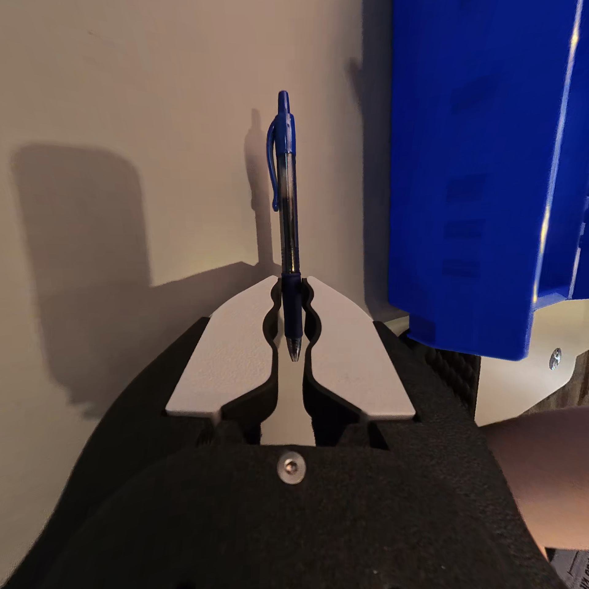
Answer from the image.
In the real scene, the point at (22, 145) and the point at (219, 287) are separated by 10.6 centimetres, point to point.
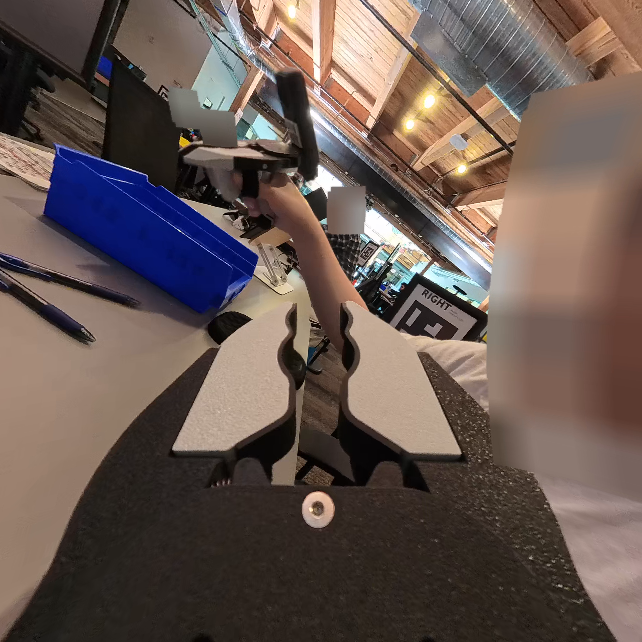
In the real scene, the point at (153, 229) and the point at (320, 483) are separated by 130.4 centimetres, point to point.
